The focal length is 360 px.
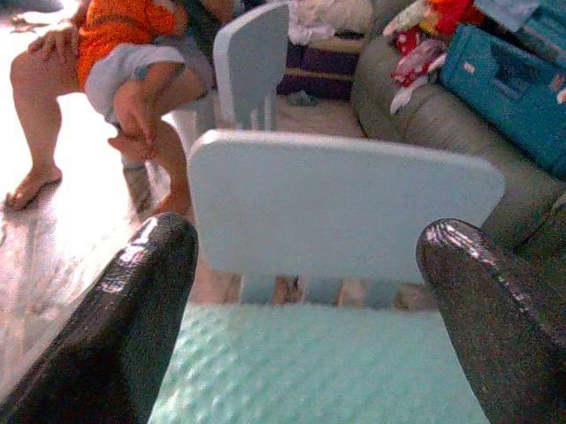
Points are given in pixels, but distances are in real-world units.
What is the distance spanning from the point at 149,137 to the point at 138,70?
170 millimetres

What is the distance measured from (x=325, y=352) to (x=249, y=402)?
99 millimetres

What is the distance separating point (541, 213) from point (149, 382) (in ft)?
2.981

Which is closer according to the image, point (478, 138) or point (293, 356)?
point (293, 356)

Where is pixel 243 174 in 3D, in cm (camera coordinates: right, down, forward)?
(-4.7, -3.9, 39.2)

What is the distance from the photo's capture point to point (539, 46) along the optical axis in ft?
2.822

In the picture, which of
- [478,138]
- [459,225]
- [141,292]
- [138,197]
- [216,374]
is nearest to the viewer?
[141,292]

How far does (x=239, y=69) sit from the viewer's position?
699mm

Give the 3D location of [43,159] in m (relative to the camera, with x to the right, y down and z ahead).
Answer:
(-0.758, -0.158, 1.124)

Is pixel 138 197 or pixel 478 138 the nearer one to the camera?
pixel 478 138

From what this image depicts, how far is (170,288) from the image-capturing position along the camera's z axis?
0.264 ft

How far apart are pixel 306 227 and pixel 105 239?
0.857 meters

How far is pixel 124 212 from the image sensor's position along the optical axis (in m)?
1.172

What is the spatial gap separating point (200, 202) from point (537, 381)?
37.6 cm

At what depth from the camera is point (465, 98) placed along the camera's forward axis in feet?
3.538

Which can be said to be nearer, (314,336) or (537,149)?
(314,336)

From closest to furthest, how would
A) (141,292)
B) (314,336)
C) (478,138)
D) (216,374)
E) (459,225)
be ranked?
(141,292)
(459,225)
(216,374)
(314,336)
(478,138)

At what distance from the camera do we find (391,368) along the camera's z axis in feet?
1.311

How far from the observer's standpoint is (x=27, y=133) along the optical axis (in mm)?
1047

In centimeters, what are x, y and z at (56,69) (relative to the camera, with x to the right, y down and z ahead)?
(-61.1, -37.4, 95.7)

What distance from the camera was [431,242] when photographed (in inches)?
3.85

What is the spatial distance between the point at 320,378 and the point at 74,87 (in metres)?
1.026

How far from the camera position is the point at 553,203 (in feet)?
2.486
